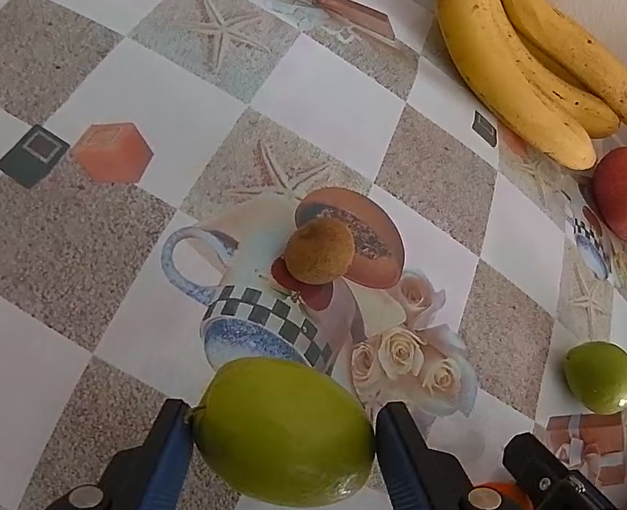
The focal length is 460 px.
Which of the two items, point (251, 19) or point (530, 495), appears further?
point (251, 19)

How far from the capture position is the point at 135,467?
8.0cm

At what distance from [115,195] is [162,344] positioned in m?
0.057

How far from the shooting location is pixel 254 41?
205mm

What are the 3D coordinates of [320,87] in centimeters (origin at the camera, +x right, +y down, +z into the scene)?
(0.4, -8.2, 21.2)

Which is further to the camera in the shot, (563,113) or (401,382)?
(563,113)

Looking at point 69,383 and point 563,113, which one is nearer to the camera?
point 69,383

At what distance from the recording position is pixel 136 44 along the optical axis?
178 millimetres

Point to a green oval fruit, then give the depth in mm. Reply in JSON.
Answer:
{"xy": [285, 443], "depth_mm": 100}

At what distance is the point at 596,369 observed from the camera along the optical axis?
202 mm

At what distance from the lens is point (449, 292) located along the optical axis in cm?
20.4

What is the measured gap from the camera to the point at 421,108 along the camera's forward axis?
0.780 ft

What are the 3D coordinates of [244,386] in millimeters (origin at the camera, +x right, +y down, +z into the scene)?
(-16, 32, 106)

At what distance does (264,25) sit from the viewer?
0.694 feet

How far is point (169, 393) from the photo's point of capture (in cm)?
14.0

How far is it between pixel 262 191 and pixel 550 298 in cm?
17.2

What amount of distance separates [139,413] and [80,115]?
11.6 centimetres

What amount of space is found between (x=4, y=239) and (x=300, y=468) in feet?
0.403
